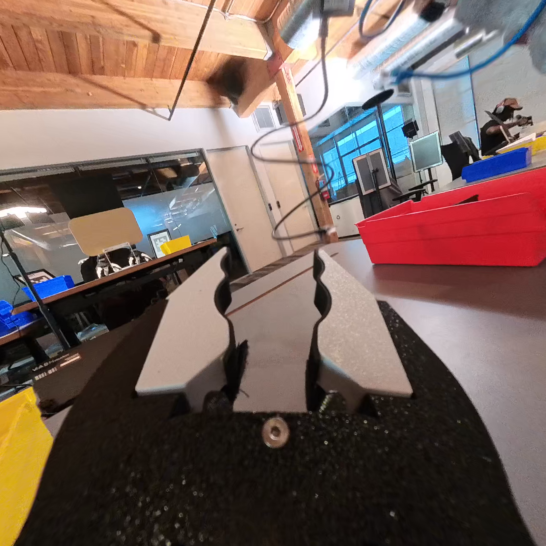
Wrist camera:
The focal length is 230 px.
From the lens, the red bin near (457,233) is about 0.36m away.
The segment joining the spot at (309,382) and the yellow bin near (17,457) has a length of 0.22m.
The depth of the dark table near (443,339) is 0.24m.
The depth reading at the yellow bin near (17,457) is 0.14m.
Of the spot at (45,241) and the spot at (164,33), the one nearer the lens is the spot at (164,33).
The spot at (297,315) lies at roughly 0.41m from the camera.
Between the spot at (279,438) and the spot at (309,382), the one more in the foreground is the spot at (279,438).
